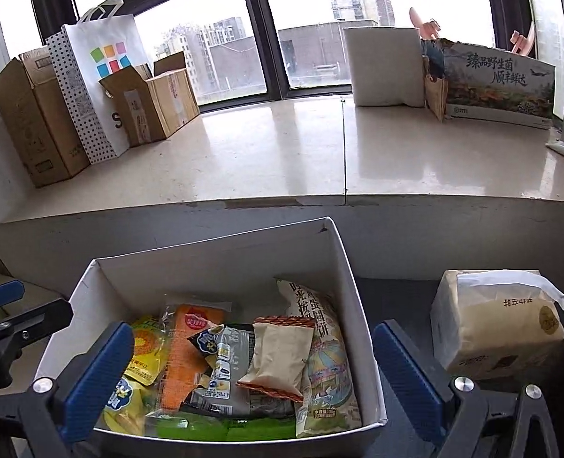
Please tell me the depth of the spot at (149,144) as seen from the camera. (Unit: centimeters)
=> 66.0 cm from the camera.
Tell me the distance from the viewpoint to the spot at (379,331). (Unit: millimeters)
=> Maybe 107 mm.
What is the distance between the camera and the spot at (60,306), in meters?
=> It's about 0.130 m away.
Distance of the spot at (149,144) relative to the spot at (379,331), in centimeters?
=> Approximately 71.5 cm.
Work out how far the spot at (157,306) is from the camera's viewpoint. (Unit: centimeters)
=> Maybe 34.6 cm.
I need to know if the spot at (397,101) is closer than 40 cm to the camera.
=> Nope
